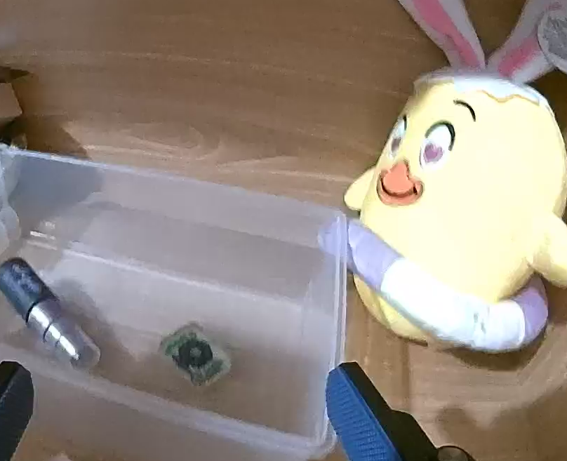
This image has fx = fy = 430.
1. Tell me how far into the scene the surface at (x=350, y=244) sits, measured from the camera. A rough figure will do.
~25 cm.
2. Please tell me the depth of the surface at (x=1, y=172) as seen from the camera. A rough figure will do.
~27 cm.
3. distance from camera to the surface at (x=112, y=371)? A rough figure will do.
~23 cm.
4. More than 20 cm between the camera and the surface at (x=90, y=66)? Write 1 for yes and 0 for no.
1
